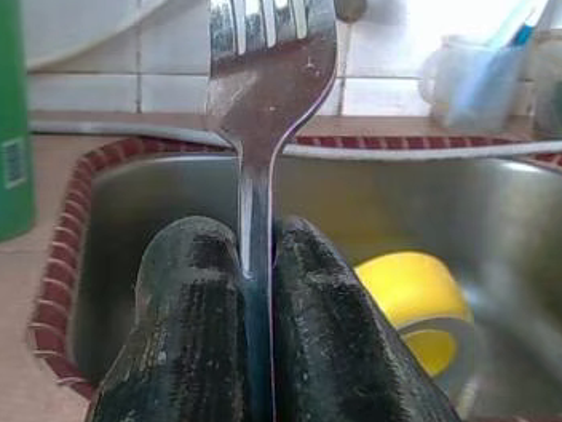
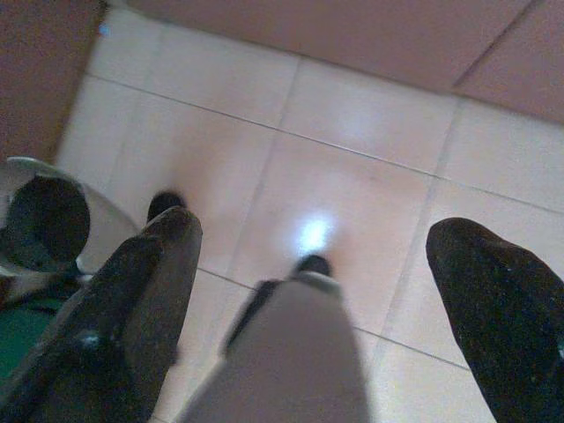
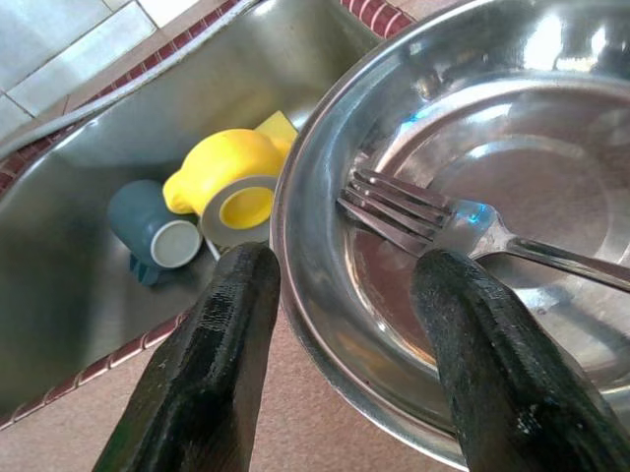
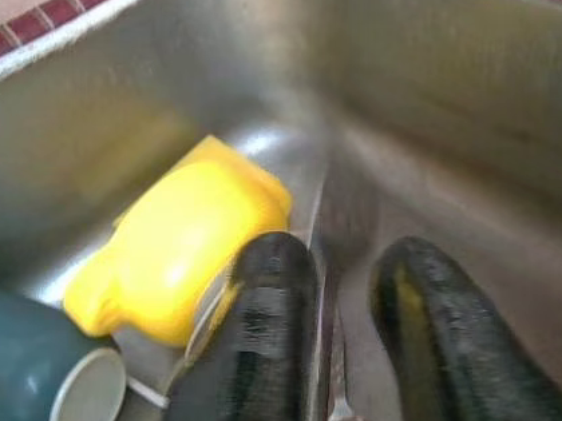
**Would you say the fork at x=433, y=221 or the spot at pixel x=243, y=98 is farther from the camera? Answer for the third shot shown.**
spot at pixel x=243, y=98

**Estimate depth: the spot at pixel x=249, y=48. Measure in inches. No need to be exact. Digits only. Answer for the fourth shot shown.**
14

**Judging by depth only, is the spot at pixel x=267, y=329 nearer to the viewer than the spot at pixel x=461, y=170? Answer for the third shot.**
yep

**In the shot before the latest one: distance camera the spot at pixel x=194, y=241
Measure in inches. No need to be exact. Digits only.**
17

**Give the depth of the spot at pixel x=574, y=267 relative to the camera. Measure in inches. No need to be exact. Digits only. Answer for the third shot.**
5

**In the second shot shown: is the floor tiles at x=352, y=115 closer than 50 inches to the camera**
yep

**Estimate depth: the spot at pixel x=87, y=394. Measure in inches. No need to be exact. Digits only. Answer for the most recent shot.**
11

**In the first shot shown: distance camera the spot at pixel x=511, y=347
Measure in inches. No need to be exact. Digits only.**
22

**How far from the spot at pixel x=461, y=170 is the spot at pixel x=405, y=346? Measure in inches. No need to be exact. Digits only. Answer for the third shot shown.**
3

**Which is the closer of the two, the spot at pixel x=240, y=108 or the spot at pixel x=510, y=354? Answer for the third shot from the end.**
spot at pixel x=510, y=354

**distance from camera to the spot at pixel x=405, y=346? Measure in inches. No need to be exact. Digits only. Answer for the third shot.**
5

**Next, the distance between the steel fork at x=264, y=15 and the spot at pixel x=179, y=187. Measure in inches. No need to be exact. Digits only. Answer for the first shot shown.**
16

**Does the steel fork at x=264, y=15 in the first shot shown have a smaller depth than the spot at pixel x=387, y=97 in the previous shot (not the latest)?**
yep

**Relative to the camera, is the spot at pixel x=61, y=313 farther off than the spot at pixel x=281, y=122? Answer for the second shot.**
nope

